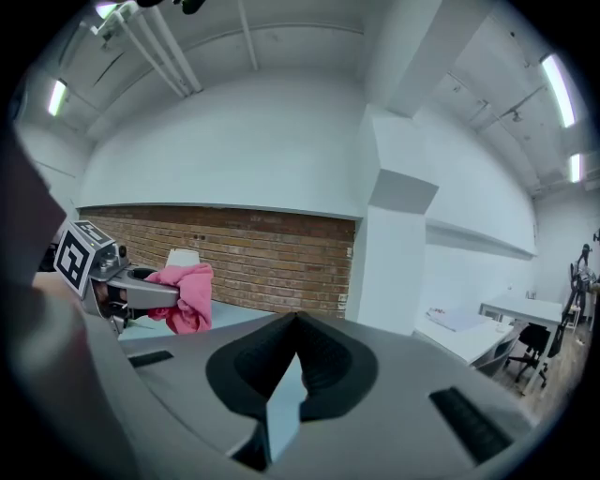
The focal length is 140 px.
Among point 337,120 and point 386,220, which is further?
point 337,120

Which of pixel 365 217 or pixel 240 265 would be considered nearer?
pixel 365 217

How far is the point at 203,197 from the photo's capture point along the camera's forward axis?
2.558 feet

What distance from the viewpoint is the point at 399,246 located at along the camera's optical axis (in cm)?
69.4

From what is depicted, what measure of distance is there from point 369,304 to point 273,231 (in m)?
0.71

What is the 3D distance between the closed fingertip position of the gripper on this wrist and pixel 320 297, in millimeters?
833

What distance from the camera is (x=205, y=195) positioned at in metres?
0.78

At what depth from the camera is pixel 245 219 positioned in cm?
90.7

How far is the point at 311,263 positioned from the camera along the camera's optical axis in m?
0.88

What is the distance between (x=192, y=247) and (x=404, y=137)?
1.54m

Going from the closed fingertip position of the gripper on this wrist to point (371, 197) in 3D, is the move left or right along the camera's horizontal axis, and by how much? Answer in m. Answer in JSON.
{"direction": "right", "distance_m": 0.388}

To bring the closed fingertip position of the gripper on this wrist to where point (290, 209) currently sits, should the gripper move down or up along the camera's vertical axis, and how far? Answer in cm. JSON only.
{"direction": "up", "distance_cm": 22.3}

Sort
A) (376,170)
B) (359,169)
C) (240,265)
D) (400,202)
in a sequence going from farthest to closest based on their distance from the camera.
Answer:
(240,265)
(359,169)
(400,202)
(376,170)

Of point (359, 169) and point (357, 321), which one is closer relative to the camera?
point (357, 321)

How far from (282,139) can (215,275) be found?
39.99 inches

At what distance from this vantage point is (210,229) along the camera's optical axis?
0.90 meters

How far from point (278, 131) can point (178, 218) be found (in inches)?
39.20

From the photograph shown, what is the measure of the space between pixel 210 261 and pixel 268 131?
38.28 inches

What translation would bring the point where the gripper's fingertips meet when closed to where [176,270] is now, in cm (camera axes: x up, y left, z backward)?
(0.8, 17.1, -5.8)

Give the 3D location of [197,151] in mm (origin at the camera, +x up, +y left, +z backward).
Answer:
(652, 753, -807)

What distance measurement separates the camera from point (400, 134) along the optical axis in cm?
58.4

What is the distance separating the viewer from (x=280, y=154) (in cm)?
79.3

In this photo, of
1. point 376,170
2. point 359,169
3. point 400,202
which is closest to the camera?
point 376,170

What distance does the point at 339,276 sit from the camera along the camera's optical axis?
874 millimetres

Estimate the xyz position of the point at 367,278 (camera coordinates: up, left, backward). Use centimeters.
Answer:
(-20.6, -35.4, -68.6)

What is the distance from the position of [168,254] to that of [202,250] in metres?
0.36

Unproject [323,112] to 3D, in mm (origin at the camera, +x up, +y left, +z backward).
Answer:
(932, -177, -815)
